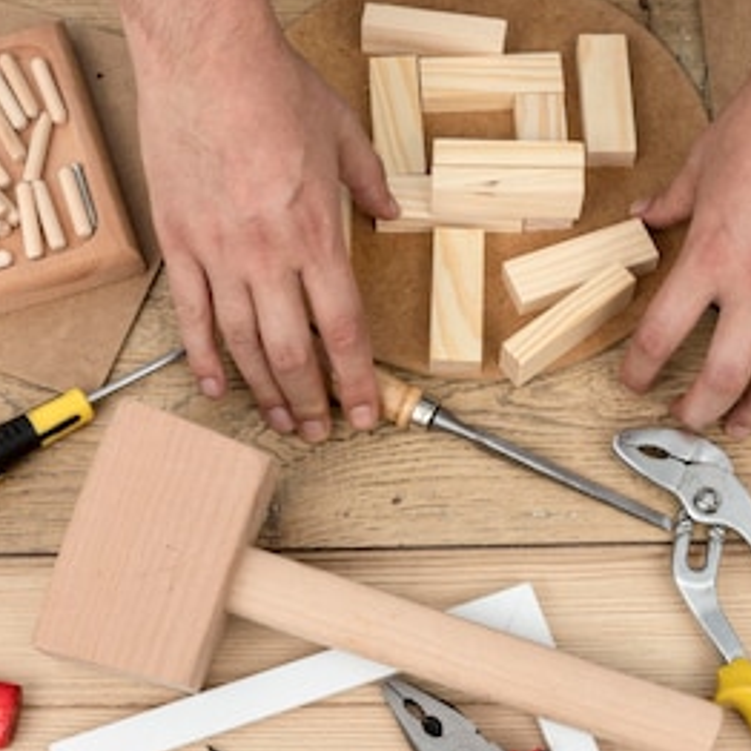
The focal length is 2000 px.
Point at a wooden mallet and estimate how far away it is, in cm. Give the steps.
Position in the image: (213, 568)
Opposite edges: (70, 523), (712, 740)
Size in pixels = sqrt((712 - 70)^2 + (740 - 523)^2) = 678 px
Physical size ≈ 29.1 cm
Distance from the camera = focal length * physical size / size in pixels = 2000 * 29.1 / 678 = 85.8 cm
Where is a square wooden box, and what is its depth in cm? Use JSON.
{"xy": [1, 285], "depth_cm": 94.8}
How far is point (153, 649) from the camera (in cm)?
85.5
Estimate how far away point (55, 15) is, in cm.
103.2
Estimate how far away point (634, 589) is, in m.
0.916
